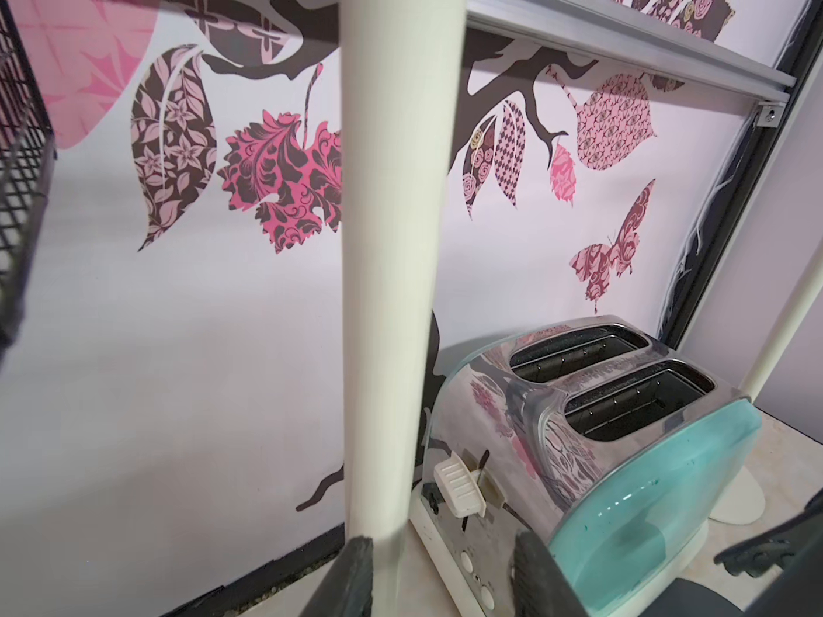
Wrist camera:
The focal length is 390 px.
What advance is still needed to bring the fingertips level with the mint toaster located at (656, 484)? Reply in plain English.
The mint toaster located at (656, 484) lies ahead of the gripper tips, along the gripper axis, by 11.1 centimeters.
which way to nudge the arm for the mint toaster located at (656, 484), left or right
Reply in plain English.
To bring the tool in line with the mint toaster located at (656, 484), nudge it right.
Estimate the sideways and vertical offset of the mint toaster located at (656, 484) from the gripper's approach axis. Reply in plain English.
Aligning the claw with the mint toaster located at (656, 484) in the gripper frame takes 13.2 centimeters right and 9.4 centimeters down.
